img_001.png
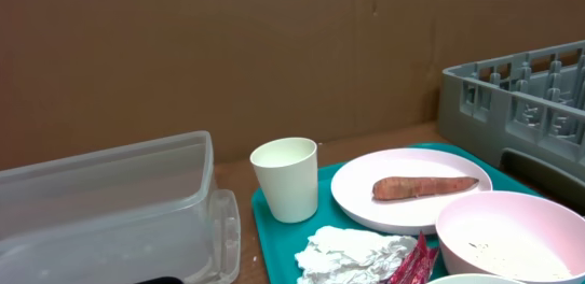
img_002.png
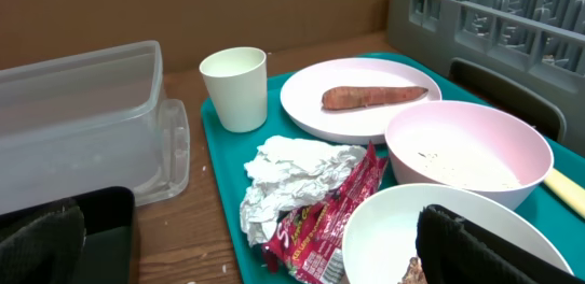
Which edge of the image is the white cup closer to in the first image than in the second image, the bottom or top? Bottom
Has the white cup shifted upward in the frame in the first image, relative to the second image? No
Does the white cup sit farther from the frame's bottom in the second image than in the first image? Yes
